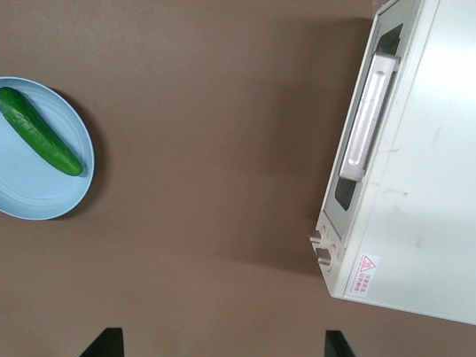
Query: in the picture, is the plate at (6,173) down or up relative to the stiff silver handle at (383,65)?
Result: down
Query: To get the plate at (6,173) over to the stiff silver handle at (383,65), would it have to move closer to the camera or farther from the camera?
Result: closer
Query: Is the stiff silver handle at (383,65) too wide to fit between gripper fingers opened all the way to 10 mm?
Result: yes
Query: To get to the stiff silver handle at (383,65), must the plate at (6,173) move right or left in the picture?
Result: right
